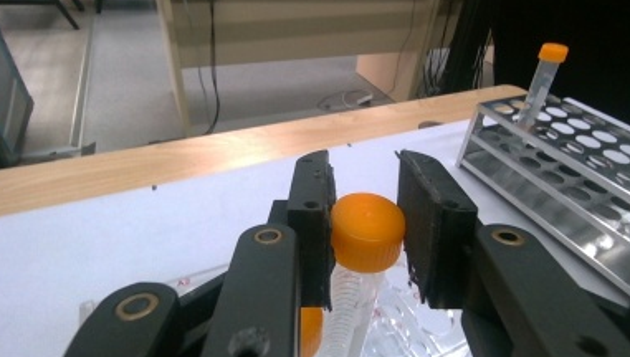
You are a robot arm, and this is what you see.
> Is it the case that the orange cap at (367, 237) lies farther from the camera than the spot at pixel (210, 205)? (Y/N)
N
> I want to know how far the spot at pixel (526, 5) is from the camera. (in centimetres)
121.9cm
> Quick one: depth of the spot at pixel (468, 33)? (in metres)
1.345m
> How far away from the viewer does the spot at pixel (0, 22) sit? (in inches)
109.0in
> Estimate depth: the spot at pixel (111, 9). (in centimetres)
330.6cm
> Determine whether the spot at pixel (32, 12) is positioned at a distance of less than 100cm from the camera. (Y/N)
N
